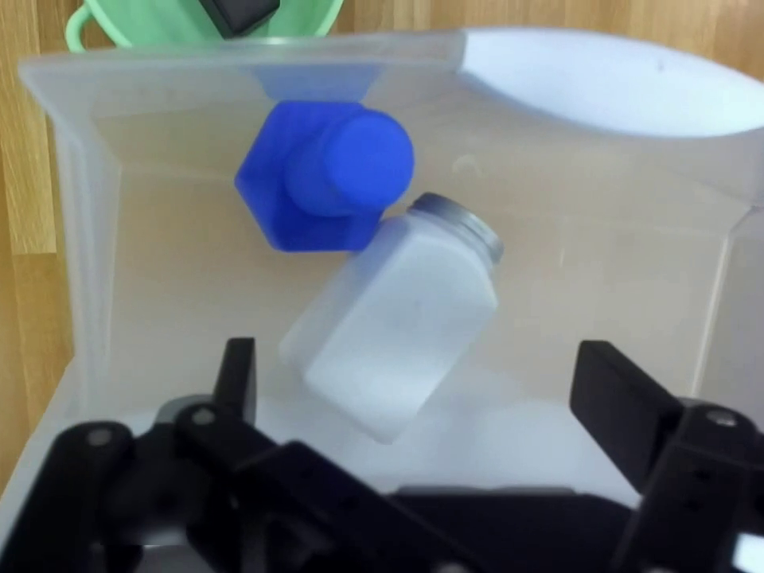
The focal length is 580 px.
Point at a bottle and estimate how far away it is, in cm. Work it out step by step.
Pixel: (376, 343)
Opposite edges: (330, 402), (474, 215)
Size in the image = √((474 - 330)² + (402 - 215)²) = 236 px
Real size ≈ 6.6 cm
Distance = focal length × real size / size in the image = 580 × 6.6 / 236 = 16.2 cm
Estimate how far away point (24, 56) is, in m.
0.36
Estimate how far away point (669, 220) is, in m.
0.22
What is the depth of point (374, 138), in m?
0.12
